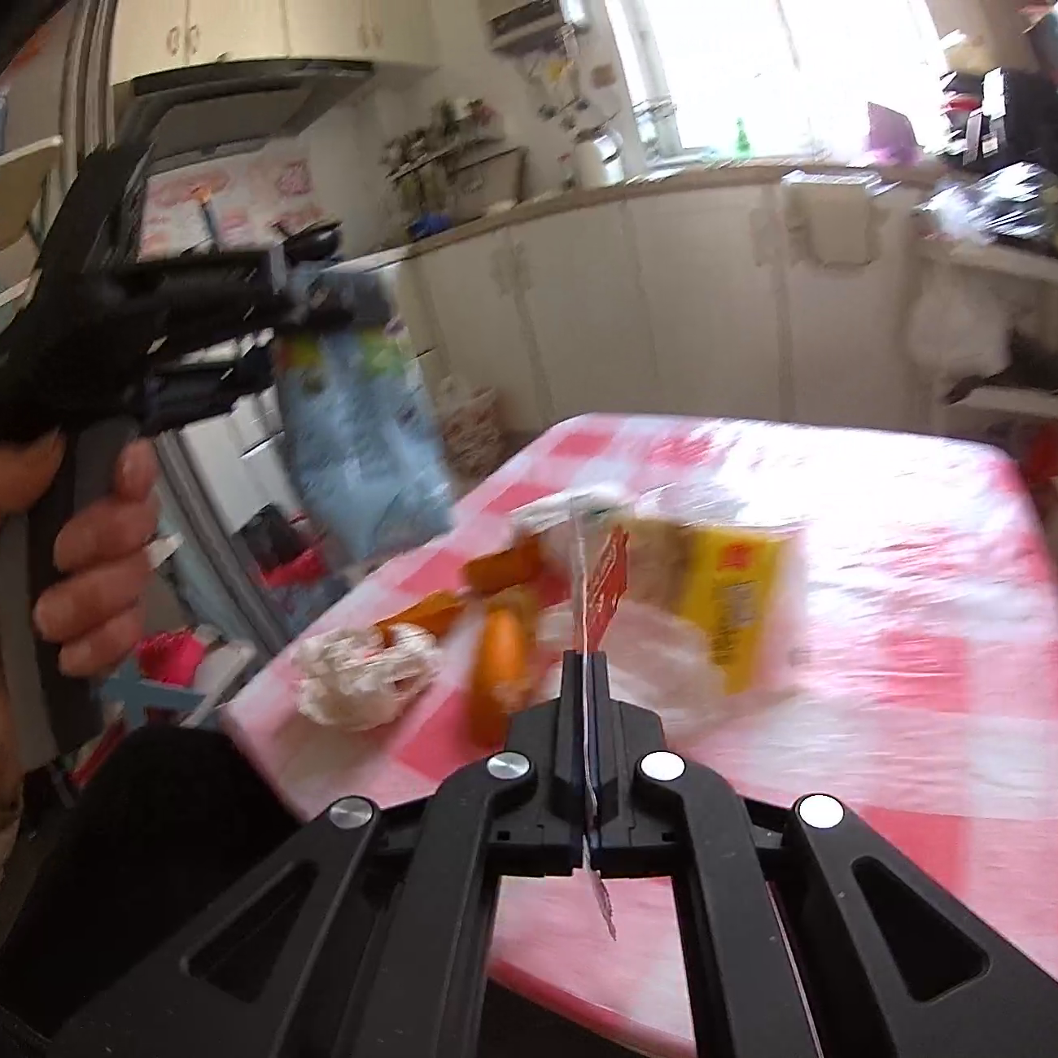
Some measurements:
Should the operator aim the camera further left or right to frame the yellow pack in the middle?
right
Would tapping the yellow pack from the left move it closer to the middle of the image?
no
Gust hitting the crumpled white tissue on its outward-facing side: would it move left or right in the photo?
right
Is the crumpled white tissue lost if only the left half of the frame is kept?
no
